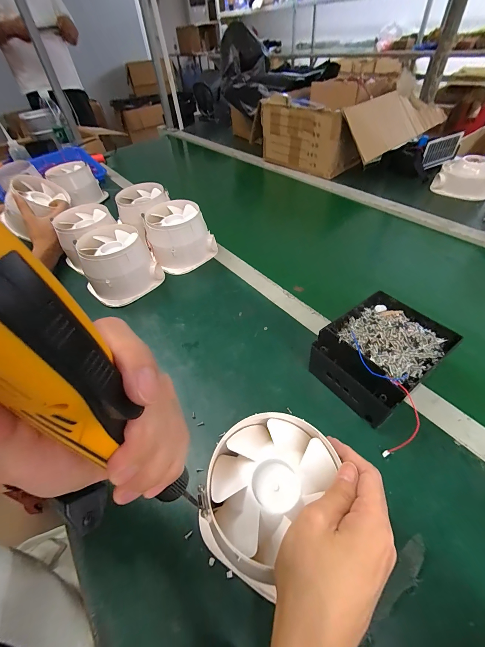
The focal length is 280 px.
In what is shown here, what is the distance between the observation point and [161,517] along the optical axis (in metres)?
0.287

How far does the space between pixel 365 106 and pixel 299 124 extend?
183mm

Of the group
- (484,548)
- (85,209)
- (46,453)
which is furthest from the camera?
(85,209)

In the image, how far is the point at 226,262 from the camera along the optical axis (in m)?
0.594

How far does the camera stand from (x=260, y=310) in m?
0.490

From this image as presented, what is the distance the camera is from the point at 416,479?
29.8 centimetres

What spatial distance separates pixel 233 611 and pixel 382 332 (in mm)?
322

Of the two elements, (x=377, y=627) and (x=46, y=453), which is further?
(x=377, y=627)

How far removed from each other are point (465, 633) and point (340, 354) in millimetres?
251

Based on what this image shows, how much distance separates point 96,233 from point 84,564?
53.2cm

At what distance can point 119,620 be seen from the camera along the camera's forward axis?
0.785 feet

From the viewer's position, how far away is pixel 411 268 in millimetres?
679

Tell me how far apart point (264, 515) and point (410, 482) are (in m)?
0.182

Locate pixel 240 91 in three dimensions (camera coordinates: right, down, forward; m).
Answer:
(-0.008, -0.803, 0.953)

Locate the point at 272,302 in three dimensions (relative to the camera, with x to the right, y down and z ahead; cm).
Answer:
(5.4, -3.7, 49.4)

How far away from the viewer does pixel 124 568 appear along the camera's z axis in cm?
26.2

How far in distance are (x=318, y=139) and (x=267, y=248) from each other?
425 mm

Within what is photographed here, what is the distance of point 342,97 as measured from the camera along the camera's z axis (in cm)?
79.2

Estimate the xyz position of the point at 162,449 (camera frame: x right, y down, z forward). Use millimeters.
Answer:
(-41, 65, 142)

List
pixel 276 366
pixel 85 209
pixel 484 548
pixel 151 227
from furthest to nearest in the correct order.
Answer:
pixel 85 209 → pixel 151 227 → pixel 276 366 → pixel 484 548

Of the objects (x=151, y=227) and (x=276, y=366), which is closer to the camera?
(x=276, y=366)

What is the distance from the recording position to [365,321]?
0.375 m

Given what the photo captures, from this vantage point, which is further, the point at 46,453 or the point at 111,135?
the point at 111,135
